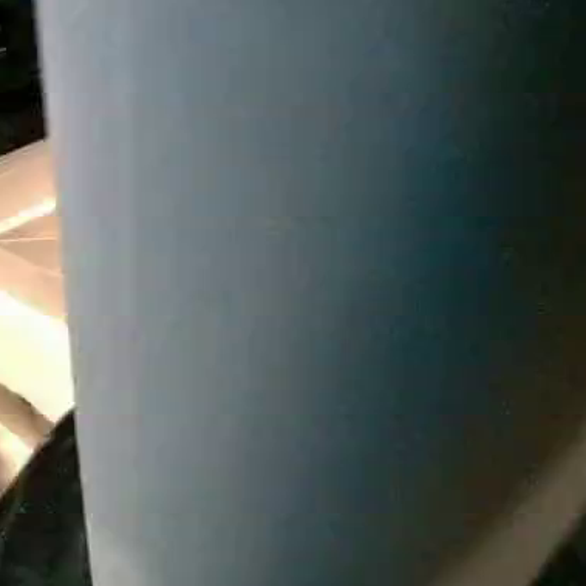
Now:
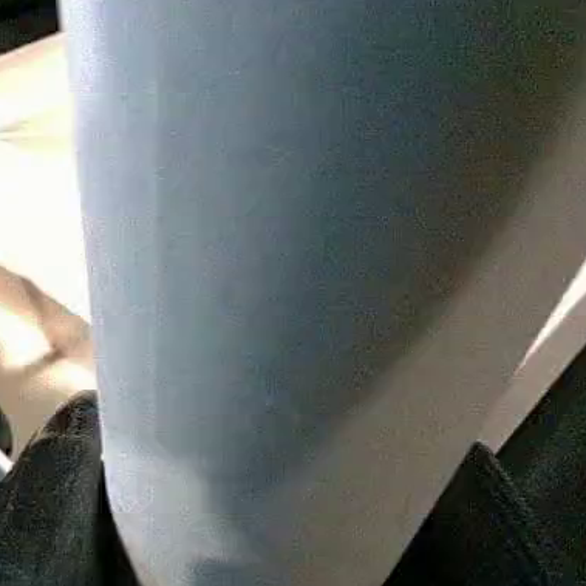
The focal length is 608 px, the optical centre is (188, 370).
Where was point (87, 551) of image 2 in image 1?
on the gripper
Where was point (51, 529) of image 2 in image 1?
on the gripper
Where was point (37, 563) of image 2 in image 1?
on the gripper
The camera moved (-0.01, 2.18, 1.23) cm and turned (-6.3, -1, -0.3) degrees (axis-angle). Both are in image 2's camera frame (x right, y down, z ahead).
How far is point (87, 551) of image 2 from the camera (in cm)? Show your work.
Match in image 1: it moves with the camera, so can't triangulate
Estimated depth: about 7.2 cm
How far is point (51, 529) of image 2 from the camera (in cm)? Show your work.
Match in image 1: it moves with the camera, so can't triangulate
Estimated depth: about 7.0 cm
